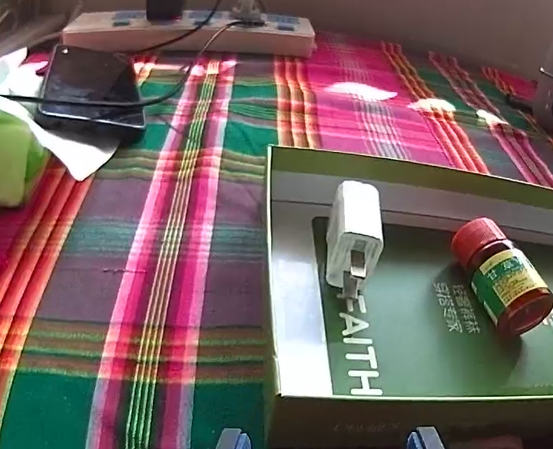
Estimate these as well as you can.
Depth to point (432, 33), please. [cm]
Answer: around 58.3cm
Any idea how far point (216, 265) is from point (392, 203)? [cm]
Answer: around 10.6cm
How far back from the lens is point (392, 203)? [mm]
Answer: around 263mm
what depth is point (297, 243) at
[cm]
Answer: around 23.7cm
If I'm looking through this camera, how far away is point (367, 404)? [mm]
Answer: around 133mm
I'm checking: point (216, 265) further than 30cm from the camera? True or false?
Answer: false
